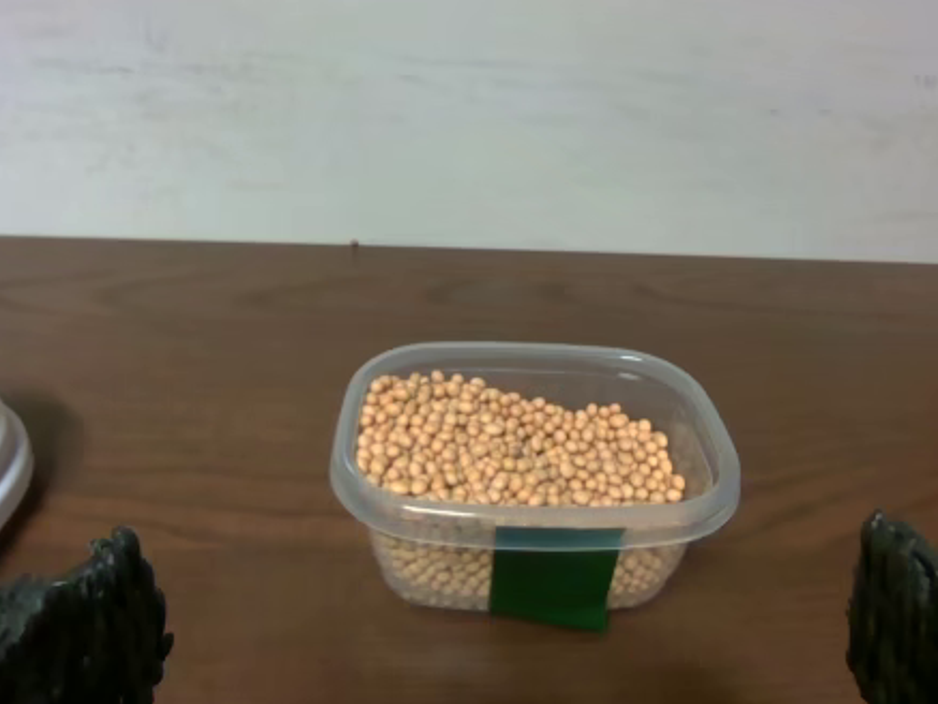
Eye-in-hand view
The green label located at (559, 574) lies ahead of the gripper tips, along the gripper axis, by 13.4 centimetres.
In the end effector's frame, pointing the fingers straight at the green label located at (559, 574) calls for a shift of 2.6 centimetres right and 11.4 centimetres down.
